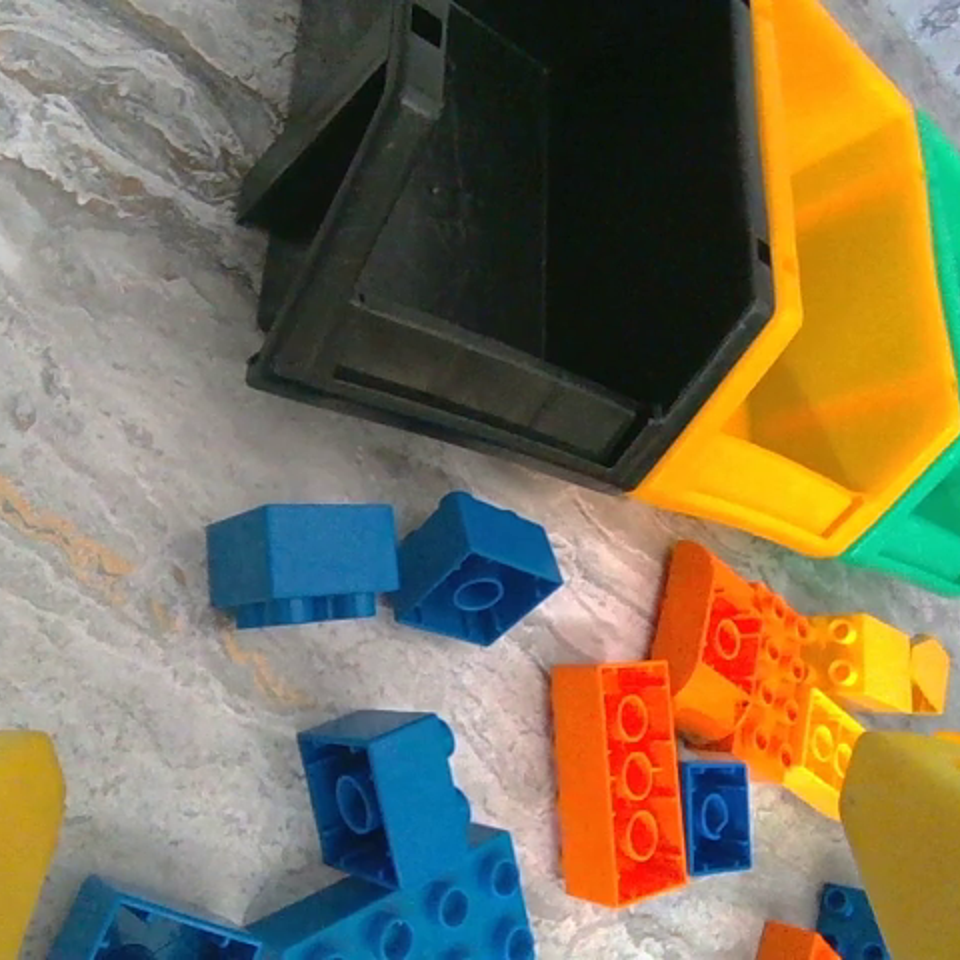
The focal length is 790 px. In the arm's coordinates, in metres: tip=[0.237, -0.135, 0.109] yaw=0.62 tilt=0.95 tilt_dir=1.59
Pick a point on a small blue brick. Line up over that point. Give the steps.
Small blue brick: at (113, 925)
Spot straight below the gripper: (166, 747)
Gap right in the image: about -0.013 m
Gap up in the image: about -0.029 m
Image right, in the arm's axes = (cos(yaw), sin(yaw)) = (cos(0.62), sin(0.62)) = (0.814, 0.581)
Image up, in the arm's axes = (-sin(yaw), cos(yaw)) = (-0.581, 0.814)
Move = gap right * image right + gap up * image up = -0.013 * (0.814, 0.581) + (-0.029) * (-0.581, 0.814) = (0.006, -0.031) m
New position = tip + move = (0.237, -0.135) + (0.006, -0.031) = (0.243, -0.166) m
Distance to move = sqrt(0.006^2 + (-0.031)^2) = 0.032 m
Lined up to begin with (within 0.02 m)? 0.032 >= 0.02, so no
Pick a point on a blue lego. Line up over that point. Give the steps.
Blue lego: at (477, 569)
Spot straight below the gripper: (166, 747)
Gap right in the image: about 0.063 m
Gap up in the image: about 0.042 m
Image right, in the arm's axes = (cos(yaw), sin(yaw)) = (cos(0.62), sin(0.62)) = (0.814, 0.581)
Image up, in the arm's axes = (-sin(yaw), cos(yaw)) = (-0.581, 0.814)
Move = gap right * image right + gap up * image up = 0.063 * (0.814, 0.581) + 0.042 * (-0.581, 0.814) = (0.027, 0.071) m
New position = tip + move = (0.237, -0.135) + (0.027, 0.071) = (0.264, -0.064) m
Distance to move = sqrt(0.027^2 + 0.071^2) = 0.076 m
Lined up to begin with (within 0.02 m)? 0.076 >= 0.02, so no
